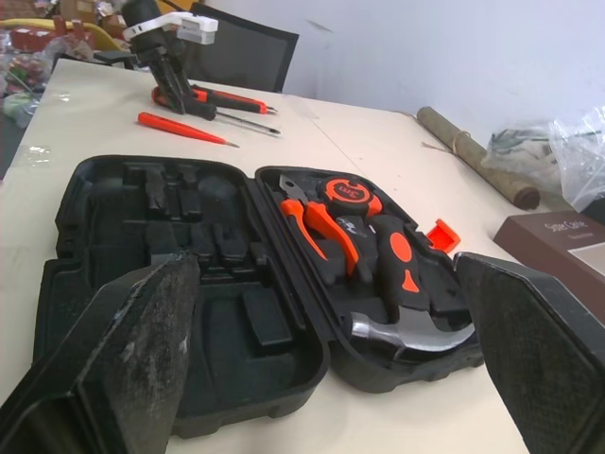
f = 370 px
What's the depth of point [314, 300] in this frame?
Point [314, 300] sits about 24.1 cm away.

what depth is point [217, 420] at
17.3 cm from the camera.

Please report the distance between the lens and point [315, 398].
It's about 21.1 cm away.

